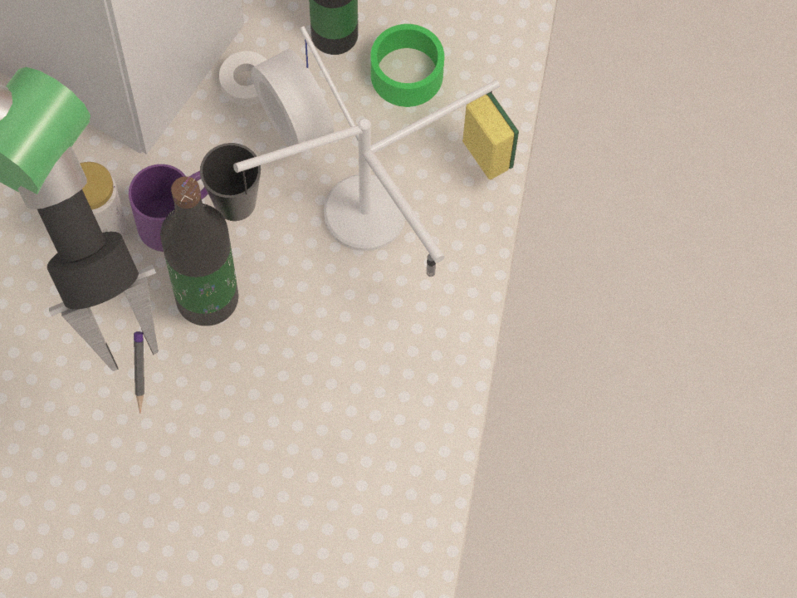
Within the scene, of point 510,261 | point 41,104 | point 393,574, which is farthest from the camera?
point 510,261

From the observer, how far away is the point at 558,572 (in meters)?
3.123

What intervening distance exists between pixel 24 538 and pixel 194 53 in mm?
620

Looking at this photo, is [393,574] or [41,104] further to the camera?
[393,574]

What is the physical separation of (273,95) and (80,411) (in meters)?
0.444

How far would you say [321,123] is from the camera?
2370 mm

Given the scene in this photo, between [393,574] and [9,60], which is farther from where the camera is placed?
[9,60]

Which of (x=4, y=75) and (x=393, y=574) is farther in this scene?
(x=4, y=75)

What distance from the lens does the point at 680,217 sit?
3.356m

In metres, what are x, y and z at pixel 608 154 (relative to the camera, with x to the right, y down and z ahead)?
(0.356, -0.245, 3.399)

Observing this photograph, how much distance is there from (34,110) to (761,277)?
1663 millimetres

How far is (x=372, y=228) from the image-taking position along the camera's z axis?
2.439m

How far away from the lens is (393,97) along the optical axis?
8.210ft

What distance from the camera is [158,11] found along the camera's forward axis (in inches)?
89.81

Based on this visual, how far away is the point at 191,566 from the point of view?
2.292 metres

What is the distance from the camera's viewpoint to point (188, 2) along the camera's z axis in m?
2.349

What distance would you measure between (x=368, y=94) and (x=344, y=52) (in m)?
0.066

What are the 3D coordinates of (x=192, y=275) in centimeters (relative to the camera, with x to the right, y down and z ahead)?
(-23.2, -2.7, 226.1)

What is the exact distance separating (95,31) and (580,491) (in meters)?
1.277

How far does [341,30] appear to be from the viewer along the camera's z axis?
2492 millimetres

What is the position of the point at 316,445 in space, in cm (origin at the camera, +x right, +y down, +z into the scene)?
(-9.6, 17.1, 234.9)

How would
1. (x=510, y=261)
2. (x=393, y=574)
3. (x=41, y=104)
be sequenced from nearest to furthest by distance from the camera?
(x=41, y=104)
(x=393, y=574)
(x=510, y=261)

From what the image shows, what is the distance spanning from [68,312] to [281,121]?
480mm
